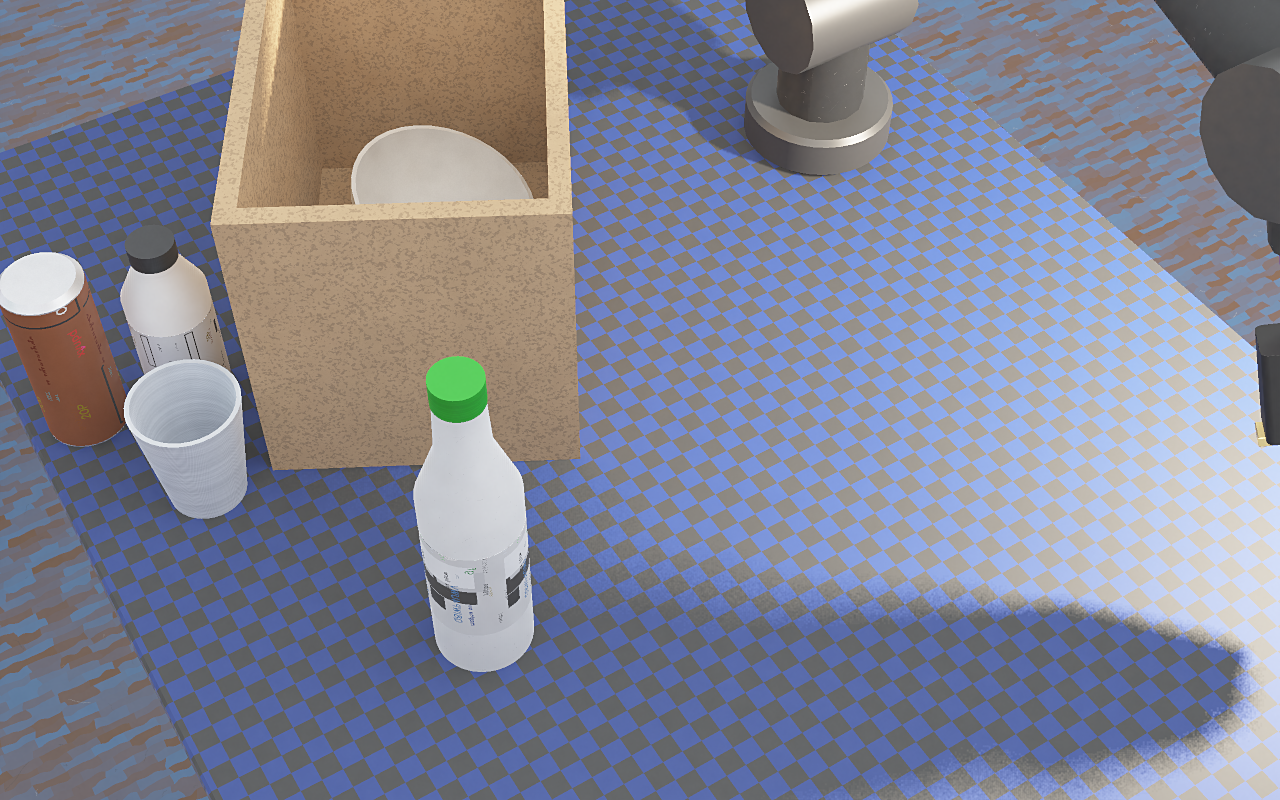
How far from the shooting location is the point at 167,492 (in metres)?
1.07

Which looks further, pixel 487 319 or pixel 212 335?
pixel 212 335

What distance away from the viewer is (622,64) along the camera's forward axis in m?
1.38

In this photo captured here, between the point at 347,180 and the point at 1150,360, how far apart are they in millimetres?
598

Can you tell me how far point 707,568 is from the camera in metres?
1.06

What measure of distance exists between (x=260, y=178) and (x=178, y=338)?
0.12m

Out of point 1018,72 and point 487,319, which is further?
point 1018,72

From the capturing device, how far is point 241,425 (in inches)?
41.39

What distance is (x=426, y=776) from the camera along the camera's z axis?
0.97 metres

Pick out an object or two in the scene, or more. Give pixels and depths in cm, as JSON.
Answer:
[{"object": "can", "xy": [63, 348], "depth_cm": 104.9}, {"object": "cup", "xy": [188, 416], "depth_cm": 108.6}]

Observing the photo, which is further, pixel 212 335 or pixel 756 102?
pixel 756 102

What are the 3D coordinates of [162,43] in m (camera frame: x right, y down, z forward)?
(-0.752, -0.562, 2.695)

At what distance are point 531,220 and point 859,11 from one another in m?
0.37

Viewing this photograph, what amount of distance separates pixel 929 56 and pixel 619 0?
1.35 metres

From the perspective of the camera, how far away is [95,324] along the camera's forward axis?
41.90 inches

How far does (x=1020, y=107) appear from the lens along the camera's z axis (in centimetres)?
260.8

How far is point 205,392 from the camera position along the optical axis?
1074 mm

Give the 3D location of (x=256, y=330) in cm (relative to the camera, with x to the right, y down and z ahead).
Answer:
(-22.7, -4.1, 101.1)
